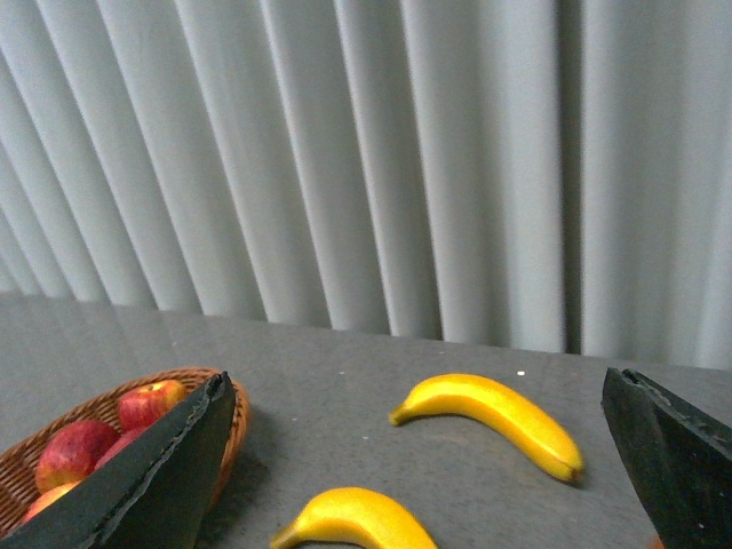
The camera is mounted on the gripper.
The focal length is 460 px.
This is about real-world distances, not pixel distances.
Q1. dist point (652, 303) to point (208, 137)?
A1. Estimated: 0.622 m.

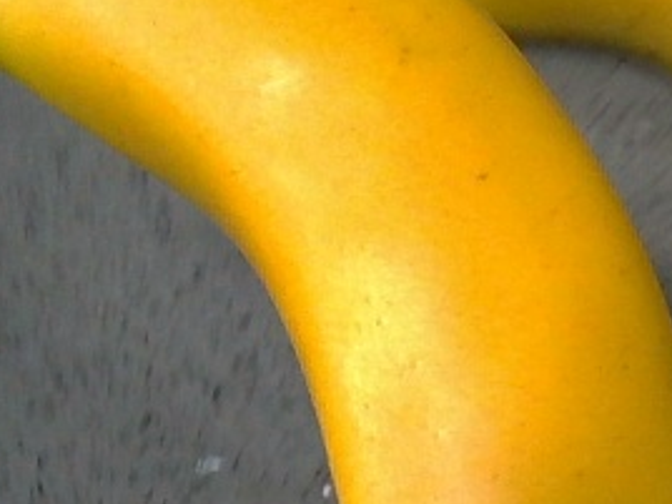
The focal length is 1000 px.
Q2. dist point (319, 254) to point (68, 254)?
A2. Estimated: 0.157 m.

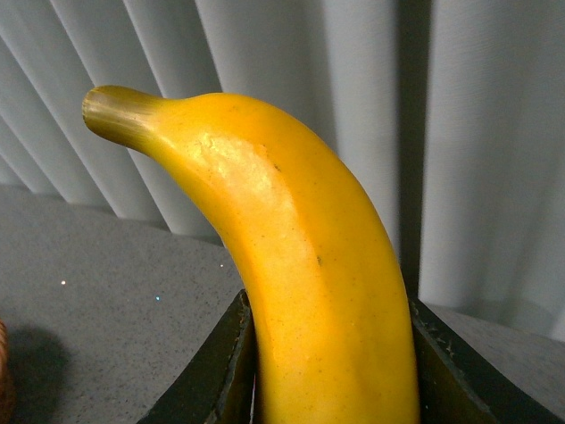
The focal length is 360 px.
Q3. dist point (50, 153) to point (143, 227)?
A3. Estimated: 0.197 m.

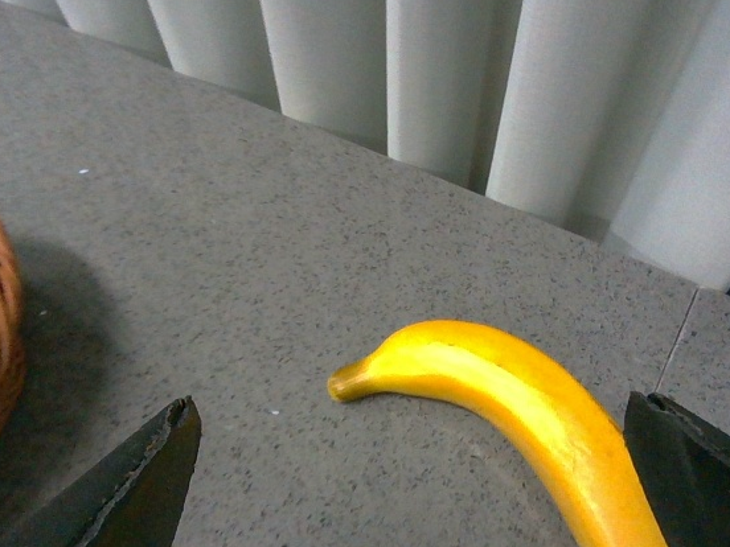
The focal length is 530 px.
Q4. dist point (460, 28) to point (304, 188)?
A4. Estimated: 0.143 m.

